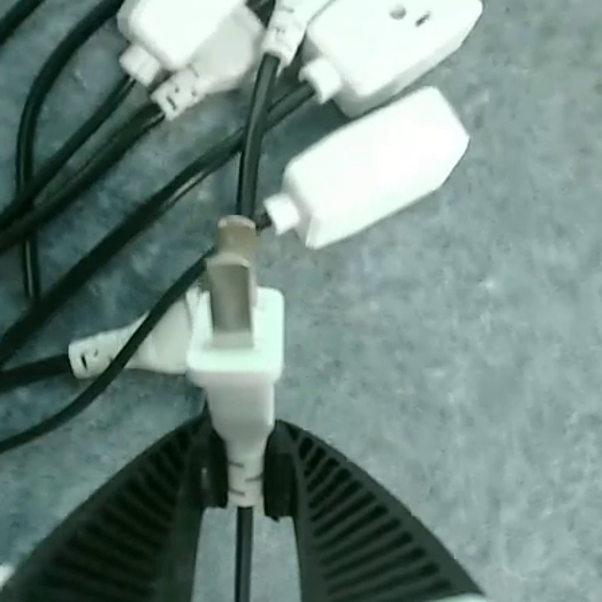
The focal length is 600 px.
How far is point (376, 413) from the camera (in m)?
0.17
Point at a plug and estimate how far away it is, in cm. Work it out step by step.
Pixel: (391, 157)
Edge pixels: (272, 221), (460, 120)
Apparent size = sqrt((460 - 272)**2 + (221 - 120)**2) = 213 px
Physical size ~ 5.6 cm
Depth = focal length * physical size / apparent size = 600 * 5.6 / 213 = 15.8 cm
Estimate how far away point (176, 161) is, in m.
0.18
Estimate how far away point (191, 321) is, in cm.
16.1
